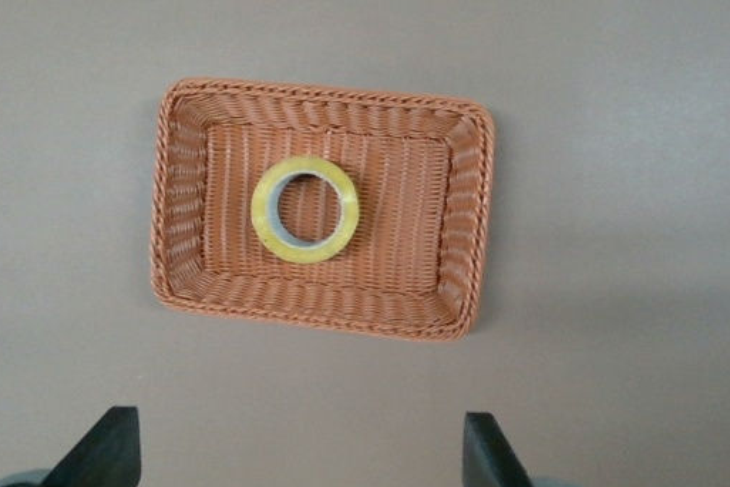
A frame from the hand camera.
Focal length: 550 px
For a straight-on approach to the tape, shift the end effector 6.9 centimeters left and 4.8 centimeters up.
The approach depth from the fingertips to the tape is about 43.6 centimeters.
